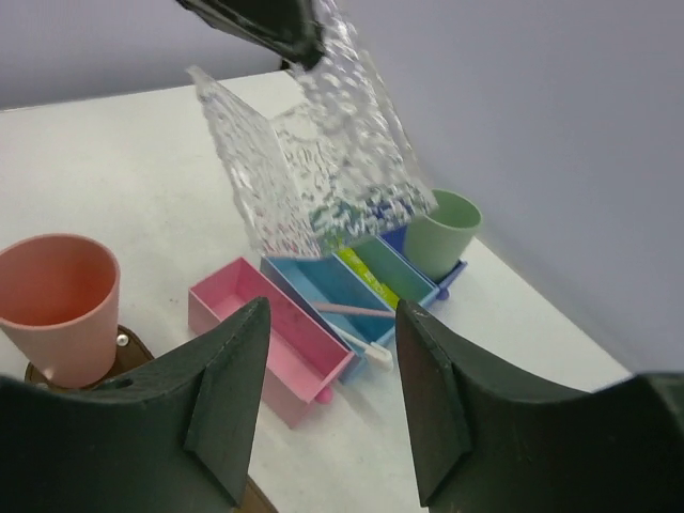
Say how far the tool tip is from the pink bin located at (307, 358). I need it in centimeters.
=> 34.3 cm
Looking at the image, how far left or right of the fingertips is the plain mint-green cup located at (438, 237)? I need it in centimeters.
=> right by 11.8 cm
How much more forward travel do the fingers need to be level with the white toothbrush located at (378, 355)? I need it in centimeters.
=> 10.9 cm
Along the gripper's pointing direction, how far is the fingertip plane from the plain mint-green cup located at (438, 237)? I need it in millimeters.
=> 250 mm
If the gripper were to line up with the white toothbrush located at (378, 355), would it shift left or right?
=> right
